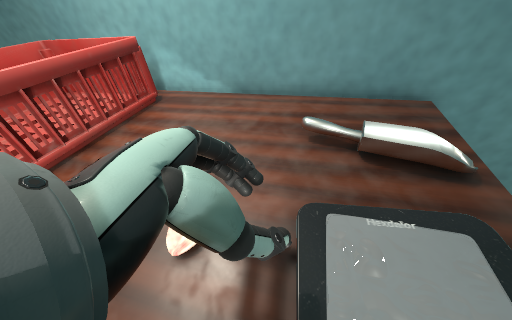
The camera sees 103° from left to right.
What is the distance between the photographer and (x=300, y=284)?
156mm

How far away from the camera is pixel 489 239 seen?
172 millimetres

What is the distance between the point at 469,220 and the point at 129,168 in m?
0.269

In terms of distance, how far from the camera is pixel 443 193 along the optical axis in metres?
0.234

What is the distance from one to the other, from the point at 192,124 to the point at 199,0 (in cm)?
26.2

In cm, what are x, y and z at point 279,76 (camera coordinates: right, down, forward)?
(5.5, -19.4, 47.8)

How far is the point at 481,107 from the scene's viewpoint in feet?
1.331

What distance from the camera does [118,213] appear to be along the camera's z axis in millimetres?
54

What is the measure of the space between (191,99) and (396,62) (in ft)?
1.469

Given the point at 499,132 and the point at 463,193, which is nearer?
the point at 463,193

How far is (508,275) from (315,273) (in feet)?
0.456

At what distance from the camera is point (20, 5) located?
55.2 cm

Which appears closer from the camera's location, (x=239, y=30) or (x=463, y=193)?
(x=463, y=193)

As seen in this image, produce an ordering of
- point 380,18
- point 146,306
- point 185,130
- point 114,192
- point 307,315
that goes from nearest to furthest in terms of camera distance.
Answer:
1. point 114,192
2. point 185,130
3. point 307,315
4. point 146,306
5. point 380,18

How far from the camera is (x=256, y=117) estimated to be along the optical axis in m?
0.410

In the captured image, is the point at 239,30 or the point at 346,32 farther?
the point at 239,30

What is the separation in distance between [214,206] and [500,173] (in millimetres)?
702

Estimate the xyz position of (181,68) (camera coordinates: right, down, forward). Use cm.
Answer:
(-19.4, -23.8, 53.5)

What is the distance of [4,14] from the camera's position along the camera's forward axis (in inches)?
23.00

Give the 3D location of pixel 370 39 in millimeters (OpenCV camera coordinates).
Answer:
(216, -227, 388)

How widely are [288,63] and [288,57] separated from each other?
12 millimetres

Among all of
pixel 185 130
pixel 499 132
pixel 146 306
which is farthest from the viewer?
pixel 499 132

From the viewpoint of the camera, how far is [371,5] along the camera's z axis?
358mm
